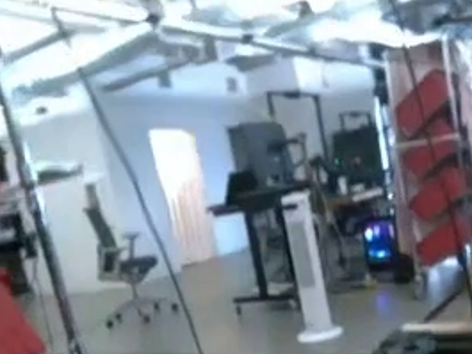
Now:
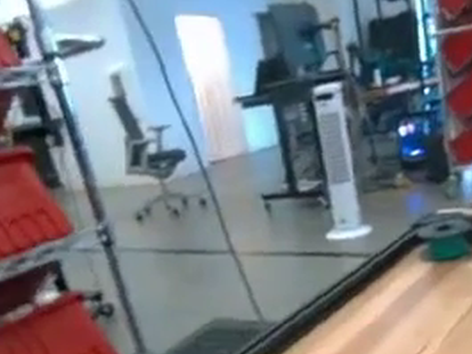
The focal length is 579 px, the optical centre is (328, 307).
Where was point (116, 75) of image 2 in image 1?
[91, 186]
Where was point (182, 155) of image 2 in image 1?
[154, 261]
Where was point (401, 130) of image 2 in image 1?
[367, 233]
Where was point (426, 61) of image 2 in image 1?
[388, 169]
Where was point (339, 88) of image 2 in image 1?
[305, 197]
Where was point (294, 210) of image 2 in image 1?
[265, 313]
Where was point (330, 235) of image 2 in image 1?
[301, 338]
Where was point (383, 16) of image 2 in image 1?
[346, 129]
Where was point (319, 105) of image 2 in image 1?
[287, 214]
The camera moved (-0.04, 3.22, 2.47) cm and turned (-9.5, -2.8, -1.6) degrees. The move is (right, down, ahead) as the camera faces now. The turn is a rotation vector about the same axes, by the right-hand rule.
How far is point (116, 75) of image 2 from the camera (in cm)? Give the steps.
In image 1: (91, 186)
Lens distortion: small
Corrected for the turn = (91, 186) rotated by (9.5, 2.8, 1.6) degrees = (117, 78)
Disparity in y = 78 - 75 = 3 px, too small to triangulate
Estimated depth ≈ 532.9 cm
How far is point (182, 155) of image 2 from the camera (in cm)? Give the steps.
In image 1: (154, 261)
Lens distortion: small
Corrected for the turn = (154, 261) rotated by (9.5, 2.8, 1.6) degrees = (183, 159)
Disparity in y = 159 - 155 = 4 px, too small to triangulate
Estimated depth ≈ 550.0 cm
